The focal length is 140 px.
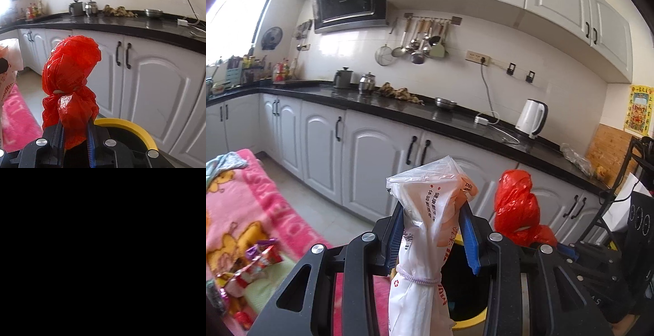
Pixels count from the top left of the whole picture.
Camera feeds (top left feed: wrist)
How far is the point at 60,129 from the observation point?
0.093 meters

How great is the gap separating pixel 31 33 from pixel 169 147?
5.268 ft

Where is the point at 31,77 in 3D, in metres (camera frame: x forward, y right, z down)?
(1.731, -0.976, -0.089)

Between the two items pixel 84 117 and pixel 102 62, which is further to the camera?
pixel 102 62

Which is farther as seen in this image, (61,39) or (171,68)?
(61,39)

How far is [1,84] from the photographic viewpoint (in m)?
0.146

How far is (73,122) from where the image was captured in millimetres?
100

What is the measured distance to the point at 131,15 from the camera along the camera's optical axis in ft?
3.139

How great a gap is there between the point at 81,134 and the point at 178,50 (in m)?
0.506

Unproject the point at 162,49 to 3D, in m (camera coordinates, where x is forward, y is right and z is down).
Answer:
(0.518, 0.244, -0.133)

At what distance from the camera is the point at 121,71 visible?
2.370ft

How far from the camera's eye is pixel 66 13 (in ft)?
5.082

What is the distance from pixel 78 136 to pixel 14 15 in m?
2.460

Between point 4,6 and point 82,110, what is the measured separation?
8.212ft

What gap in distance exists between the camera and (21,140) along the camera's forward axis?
0.949 ft

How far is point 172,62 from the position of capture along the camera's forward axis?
0.510 m
